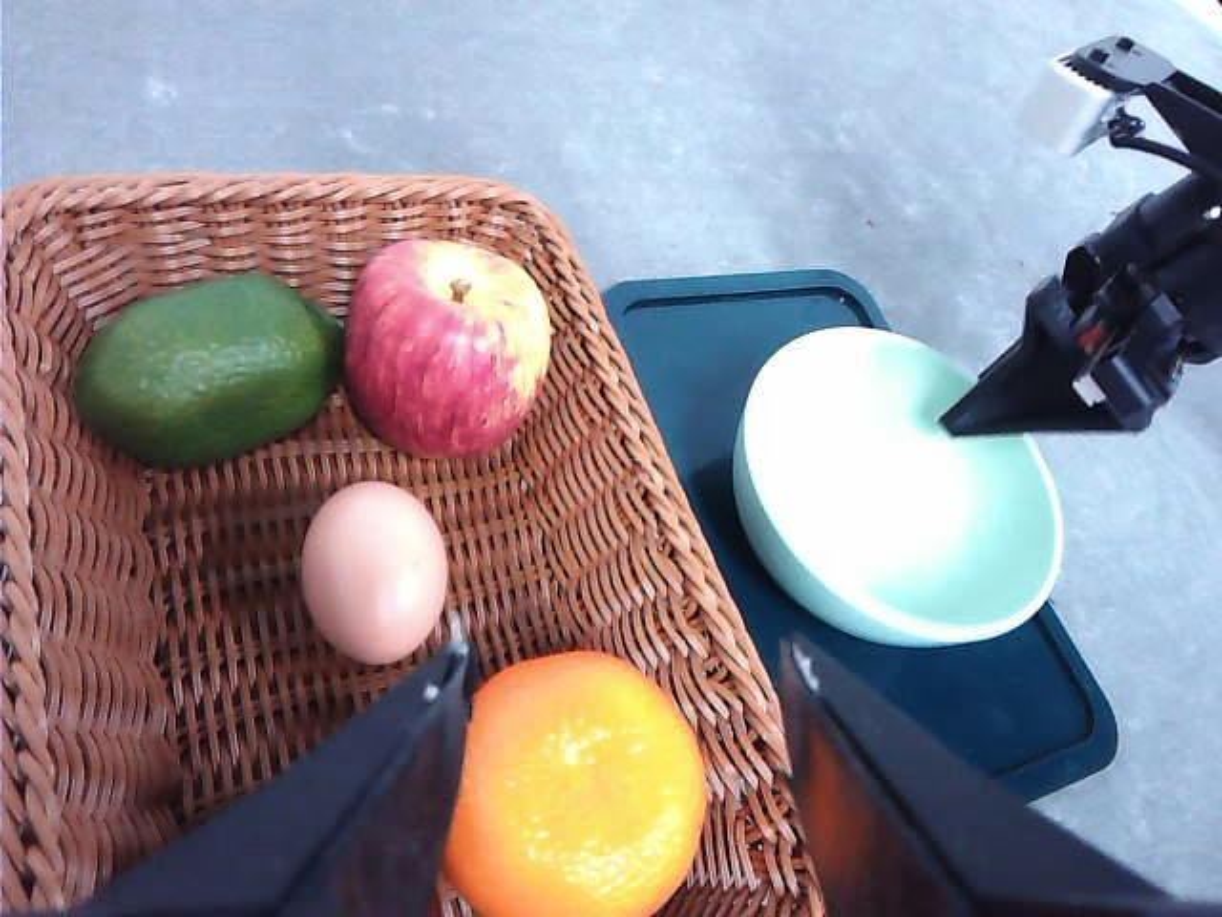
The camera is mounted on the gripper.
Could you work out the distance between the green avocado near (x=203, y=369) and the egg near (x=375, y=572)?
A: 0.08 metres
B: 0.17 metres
A: 0.08 metres
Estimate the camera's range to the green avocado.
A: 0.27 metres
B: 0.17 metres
A: 0.27 metres
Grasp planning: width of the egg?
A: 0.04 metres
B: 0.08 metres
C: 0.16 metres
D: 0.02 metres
A: 0.04 metres
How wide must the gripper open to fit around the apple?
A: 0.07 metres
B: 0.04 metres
A: 0.07 metres
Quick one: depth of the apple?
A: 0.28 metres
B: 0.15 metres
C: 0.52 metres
A: 0.28 metres
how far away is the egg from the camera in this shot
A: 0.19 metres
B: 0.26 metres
B: 0.26 metres
